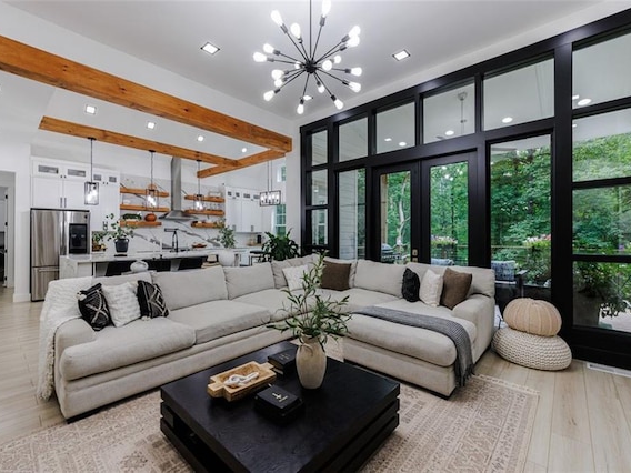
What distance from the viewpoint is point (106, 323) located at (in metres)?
2.52

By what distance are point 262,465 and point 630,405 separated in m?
2.81

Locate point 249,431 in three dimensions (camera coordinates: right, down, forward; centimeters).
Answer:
(-32, 93, 144)

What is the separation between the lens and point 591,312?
3.25 meters

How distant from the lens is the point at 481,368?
9.78 feet

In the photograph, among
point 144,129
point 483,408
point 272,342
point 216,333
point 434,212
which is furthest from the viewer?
point 144,129

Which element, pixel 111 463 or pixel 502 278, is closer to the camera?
pixel 111 463

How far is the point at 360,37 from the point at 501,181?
2.41 m

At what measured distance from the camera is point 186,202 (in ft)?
27.3

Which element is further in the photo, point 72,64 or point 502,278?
point 502,278

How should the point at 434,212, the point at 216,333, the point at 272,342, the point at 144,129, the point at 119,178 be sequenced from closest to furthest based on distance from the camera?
the point at 216,333 → the point at 272,342 → the point at 434,212 → the point at 144,129 → the point at 119,178

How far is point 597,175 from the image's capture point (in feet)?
10.5

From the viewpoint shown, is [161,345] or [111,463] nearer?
[111,463]

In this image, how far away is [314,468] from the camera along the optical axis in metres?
1.30

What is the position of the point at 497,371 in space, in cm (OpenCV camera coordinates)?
(168, 126, 291)

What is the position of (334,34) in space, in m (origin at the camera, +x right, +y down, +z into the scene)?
(0.21, -2.22, 3.38)

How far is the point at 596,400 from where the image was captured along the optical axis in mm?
2425

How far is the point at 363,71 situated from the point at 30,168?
20.7 ft

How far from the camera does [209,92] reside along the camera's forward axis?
4567mm

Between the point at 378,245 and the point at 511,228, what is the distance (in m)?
1.82

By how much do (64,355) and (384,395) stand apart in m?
2.07

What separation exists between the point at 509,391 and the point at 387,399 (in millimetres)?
1396

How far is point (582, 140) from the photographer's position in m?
3.29
